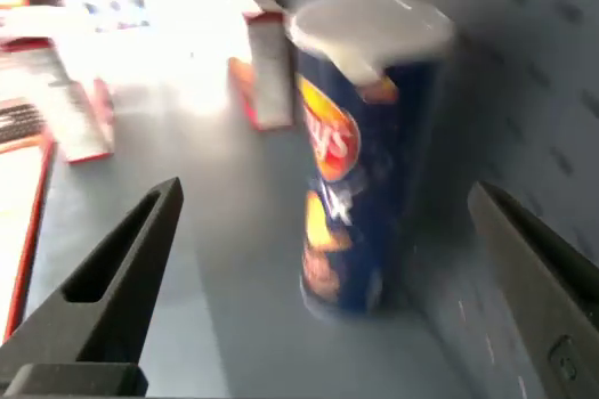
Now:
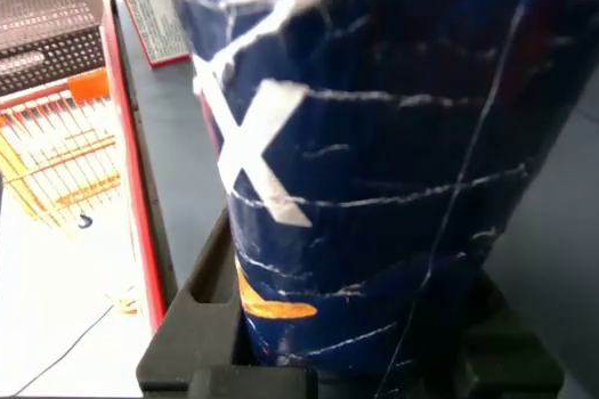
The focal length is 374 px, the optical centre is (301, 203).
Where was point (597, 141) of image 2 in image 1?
hidden
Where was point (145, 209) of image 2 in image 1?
[18, 301]
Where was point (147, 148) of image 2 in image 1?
[39, 244]
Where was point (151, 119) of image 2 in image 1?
[52, 214]
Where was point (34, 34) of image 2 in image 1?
[3, 98]
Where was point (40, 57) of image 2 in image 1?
[6, 118]
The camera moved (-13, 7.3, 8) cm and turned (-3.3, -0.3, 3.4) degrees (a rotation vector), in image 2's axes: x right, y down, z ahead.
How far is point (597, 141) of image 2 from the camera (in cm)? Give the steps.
Match in image 1: hidden, so can't triangulate
Depth by eye ~ 25.2 cm
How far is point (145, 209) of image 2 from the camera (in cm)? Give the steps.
Match in image 1: (18, 301)
Lens distortion: small
Corrected for the turn = (18, 301) rotated by (3.3, 0.3, -3.4) degrees = (31, 294)
Shift in x = 31 - 145 = -114 px
Pixels from centre = 31 - 301 = -270 px
Depth = (focal length * move right - pixels from centre * move ahead) / shift = (374 * (-13) - (-270) * 8) / (-114) = (-4862 - (-2160)) / (-114) = -2702 / (-114) = 23.7 cm
